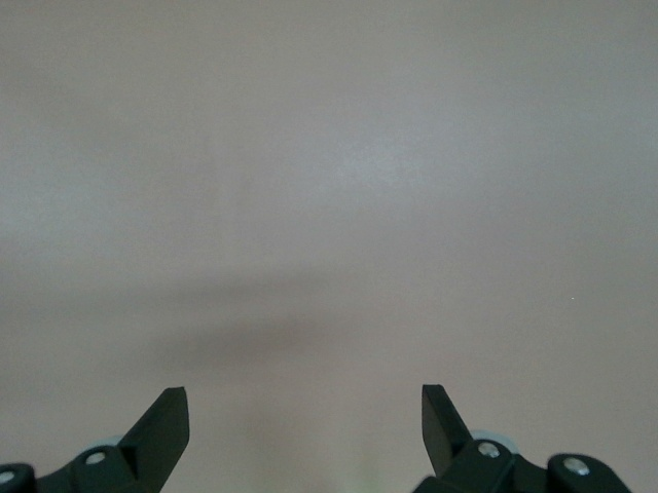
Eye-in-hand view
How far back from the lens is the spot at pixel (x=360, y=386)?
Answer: ~68.7 cm
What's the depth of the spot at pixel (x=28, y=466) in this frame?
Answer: ~10.5 cm
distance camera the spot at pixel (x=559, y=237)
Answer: ~66.7 cm
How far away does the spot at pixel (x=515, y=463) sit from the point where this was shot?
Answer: ~10.8 cm
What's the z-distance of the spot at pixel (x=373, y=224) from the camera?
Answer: ~66.3 cm
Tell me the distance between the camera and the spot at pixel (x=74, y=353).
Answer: ~67.3 cm
